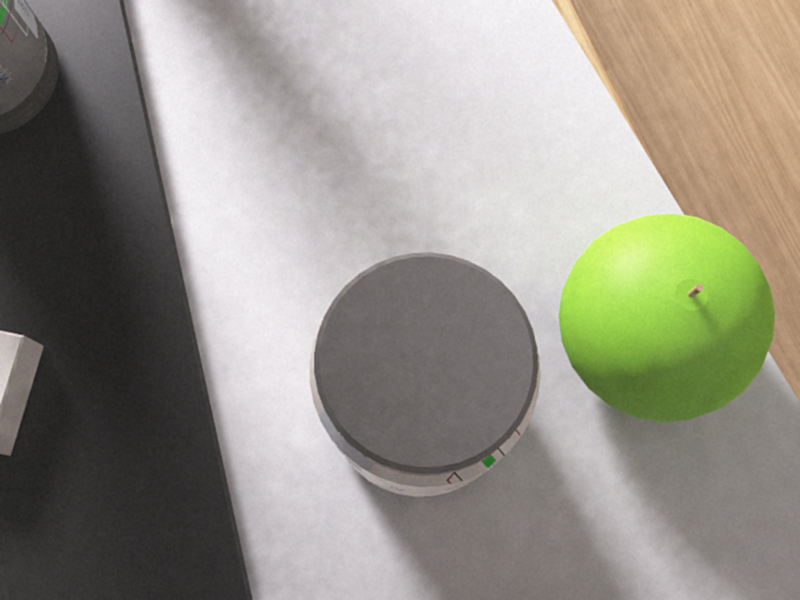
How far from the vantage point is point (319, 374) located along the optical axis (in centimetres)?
31.0

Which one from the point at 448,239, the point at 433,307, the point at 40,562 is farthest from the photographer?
the point at 448,239

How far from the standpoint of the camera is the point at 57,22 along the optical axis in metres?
0.444

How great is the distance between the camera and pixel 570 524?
40.2cm

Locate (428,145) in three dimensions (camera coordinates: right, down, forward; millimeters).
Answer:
(13, -71, 442)

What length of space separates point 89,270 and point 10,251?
0.117ft

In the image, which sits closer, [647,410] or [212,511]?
[647,410]

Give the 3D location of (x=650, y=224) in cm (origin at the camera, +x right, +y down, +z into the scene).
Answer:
(9.5, -2.9, 36.7)

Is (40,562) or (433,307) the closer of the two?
(433,307)

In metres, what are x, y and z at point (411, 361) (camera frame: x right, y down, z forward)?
(0.004, 0.020, 0.310)

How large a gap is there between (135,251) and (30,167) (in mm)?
62

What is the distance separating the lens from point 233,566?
387mm

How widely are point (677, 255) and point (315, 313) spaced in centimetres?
15.7

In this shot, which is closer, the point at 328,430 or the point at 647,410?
the point at 328,430

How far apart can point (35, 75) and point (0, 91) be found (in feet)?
0.063

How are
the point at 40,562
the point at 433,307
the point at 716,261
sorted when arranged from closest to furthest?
the point at 433,307
the point at 716,261
the point at 40,562

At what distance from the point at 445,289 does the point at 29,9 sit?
0.755 feet

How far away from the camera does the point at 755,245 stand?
3.804 feet

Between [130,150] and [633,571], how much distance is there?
0.281 m

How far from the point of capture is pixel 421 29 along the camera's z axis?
17.95 inches

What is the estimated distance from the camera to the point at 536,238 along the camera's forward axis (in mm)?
432

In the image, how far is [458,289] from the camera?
1.036 feet

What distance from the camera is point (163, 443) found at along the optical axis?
0.398 m
